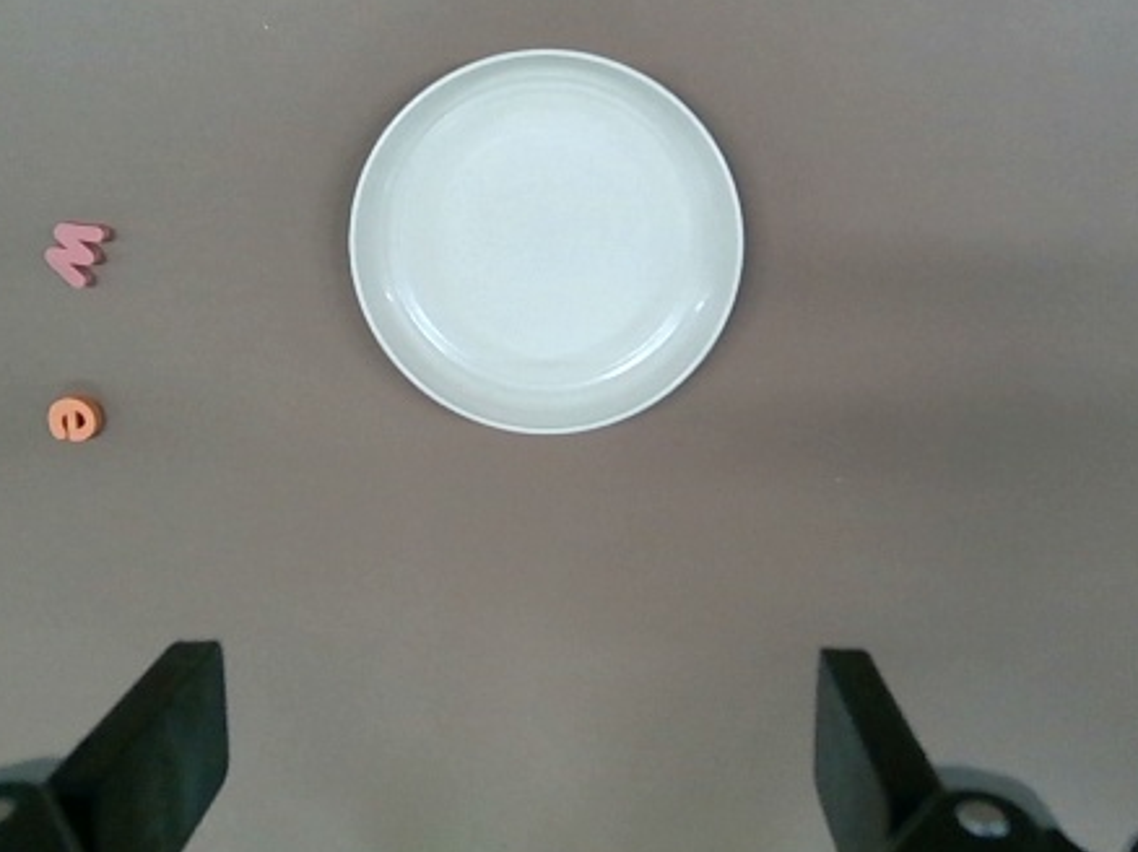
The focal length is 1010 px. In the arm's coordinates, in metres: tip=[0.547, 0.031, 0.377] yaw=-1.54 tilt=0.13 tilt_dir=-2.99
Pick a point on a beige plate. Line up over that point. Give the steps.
Beige plate: at (546, 242)
Spot straight below the gripper: (557, 248)
Gap right in the image ≈ -0.006 m
Gap up in the image ≈ 0.003 m
Image right, in the arm's axes = (cos(yaw), sin(yaw)) = (cos(-1.54), sin(-1.54)) = (0.031, -1.000)
Image up, in the arm's axes = (-sin(yaw), cos(yaw)) = (1.000, 0.031)
Move = gap right * image right + gap up * image up = -0.006 * (0.031, -1.000) + 0.003 * (1.000, 0.031) = (0.003, 0.006) m
Goal = tip + move = (0.547, 0.031) + (0.003, 0.006) = (0.550, 0.037) m
Distance to move = sqrt(0.003^2 + 0.006^2) = 0.007 m
Lined up before moving (within 0.02 m)? 0.007 < 0.02, so yes
